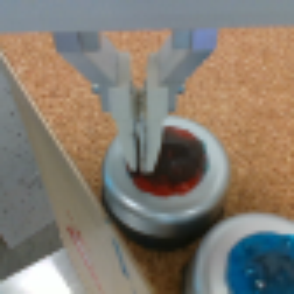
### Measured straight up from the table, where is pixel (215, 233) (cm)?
3.6 cm

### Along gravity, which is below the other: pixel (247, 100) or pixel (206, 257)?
pixel (247, 100)

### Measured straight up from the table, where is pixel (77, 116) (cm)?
0.0 cm

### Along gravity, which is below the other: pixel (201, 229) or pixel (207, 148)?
pixel (201, 229)

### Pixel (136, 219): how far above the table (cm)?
2.6 cm

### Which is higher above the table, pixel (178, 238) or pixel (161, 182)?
pixel (161, 182)

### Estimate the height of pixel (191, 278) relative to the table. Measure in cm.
2.9 cm

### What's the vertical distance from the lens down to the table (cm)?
19.2 cm

